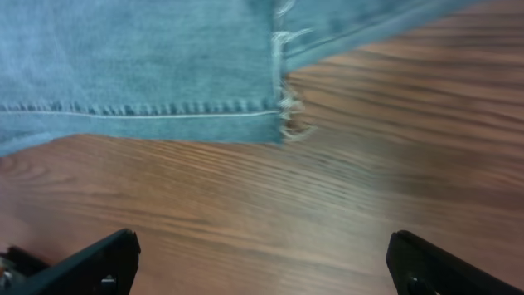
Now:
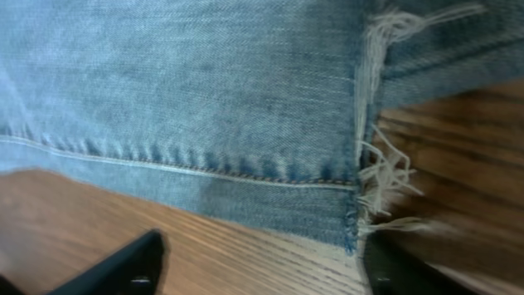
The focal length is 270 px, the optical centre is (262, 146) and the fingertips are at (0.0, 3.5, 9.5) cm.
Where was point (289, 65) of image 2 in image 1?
[244, 54]
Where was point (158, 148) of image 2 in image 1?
[175, 105]
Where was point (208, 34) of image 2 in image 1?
[205, 40]
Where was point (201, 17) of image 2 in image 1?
[201, 32]
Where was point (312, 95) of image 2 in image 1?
[255, 68]
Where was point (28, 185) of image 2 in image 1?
[62, 152]
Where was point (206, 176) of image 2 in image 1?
[204, 117]
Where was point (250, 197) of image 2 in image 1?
[229, 125]
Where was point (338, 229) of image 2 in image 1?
[273, 134]
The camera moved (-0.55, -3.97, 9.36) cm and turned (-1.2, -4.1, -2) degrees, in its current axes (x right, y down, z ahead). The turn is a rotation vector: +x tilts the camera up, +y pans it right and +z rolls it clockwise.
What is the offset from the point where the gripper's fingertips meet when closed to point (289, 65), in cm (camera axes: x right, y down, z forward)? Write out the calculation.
Match in image 1: (244, 54)
Lens distortion: small
Corrected for the turn = (244, 54) rotated by (1.2, 4.1, 2) degrees = (267, 48)
Disparity in x = 267 - 289 = -22 px
Pixels from centre = 267 - 262 = 5 px
Depth = (focal length * move right - pixels from centre * move ahead) / disparity = (270 * (-0.55) - 5 * 9.36) / (-22) = (-148.5 - 46.8) / (-22) = -195.3 / (-22) = 8.9 cm
Right of the camera = (x - centre x) * depth / focal length = (289 - 262) * 8.9 / 270 = 0.9 cm
Down from the camera = (y - centre y) * depth / focal length = (65 - 146) * 8.9 / 270 = -2.7 cm
From the fingertips = (right, down, depth) - fingertips = (0.9, -2.7, 8.9) - (0.0, 3.5, 9.5) = (0.9, -6.2, -0.6) cm
Between the fingers? no
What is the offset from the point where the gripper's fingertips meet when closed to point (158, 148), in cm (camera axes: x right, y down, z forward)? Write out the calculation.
Match in image 1: (175, 105)
Lens distortion: small
Corrected for the turn = (175, 105) rotated by (1.2, 4.1, 2) degrees = (197, 97)
Disparity in y = 97 - 148 = -51 px
Pixels from centre = 97 - 146 = -49 px
Depth = (focal length * move down - pixels from centre * move ahead) / disparity = (270 * (-3.97) - (-49) * 9.36) / (-51) = (-1071.9 - (-458.64)) / (-51) = -613.26 / (-51) = 12.0 cm
Right of the camera = (x - centre x) * depth / focal length = (158 - 262) * 12.0 / 270 = -4.6 cm
Down from the camera = (y - centre y) * depth / focal length = (148 - 146) * 12.0 / 270 = 0.1 cm
From the fingertips = (right, down, depth) - fingertips = (-4.6, 0.1, 12.0) - (0.0, 3.5, 9.5) = (-4.6, -3.4, 2.5) cm
Between the fingers? no
